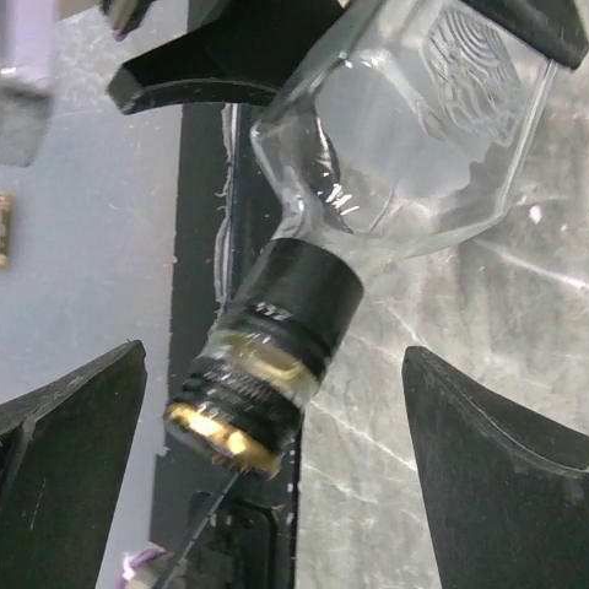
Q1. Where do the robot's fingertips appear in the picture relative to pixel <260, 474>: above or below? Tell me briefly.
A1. In the picture, the robot's fingertips are above pixel <260, 474>.

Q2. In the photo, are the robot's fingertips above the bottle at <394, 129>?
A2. No.

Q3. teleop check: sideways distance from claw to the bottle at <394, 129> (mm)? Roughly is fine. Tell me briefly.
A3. Best guess: 32 millimeters right.

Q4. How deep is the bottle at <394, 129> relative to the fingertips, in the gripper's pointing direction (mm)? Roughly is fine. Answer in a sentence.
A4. I'd say 35 millimeters.

